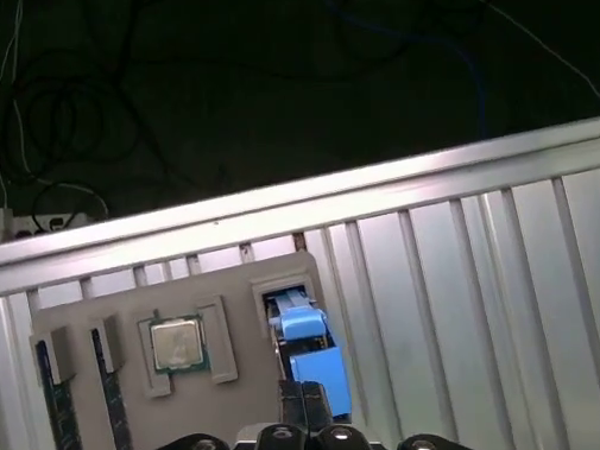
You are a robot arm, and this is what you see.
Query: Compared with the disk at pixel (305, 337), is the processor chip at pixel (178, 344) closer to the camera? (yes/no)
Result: no
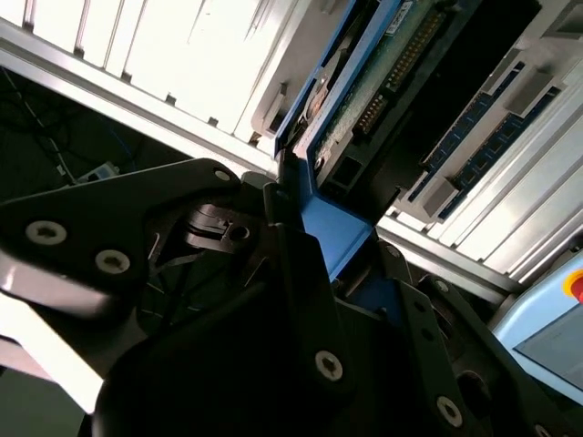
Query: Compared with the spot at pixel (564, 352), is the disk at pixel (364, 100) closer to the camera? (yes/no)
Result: yes
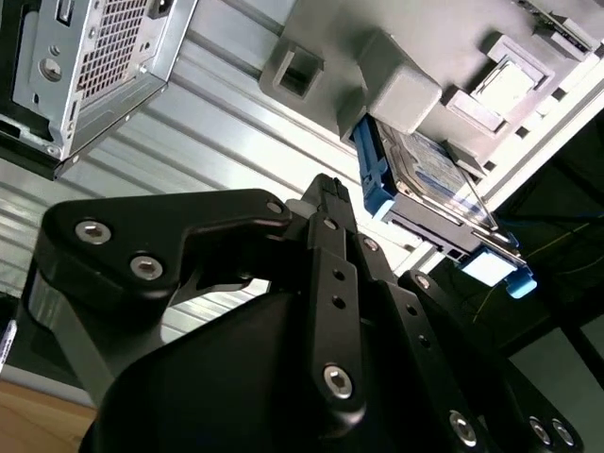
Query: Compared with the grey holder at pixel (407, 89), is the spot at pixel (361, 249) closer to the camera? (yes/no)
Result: yes
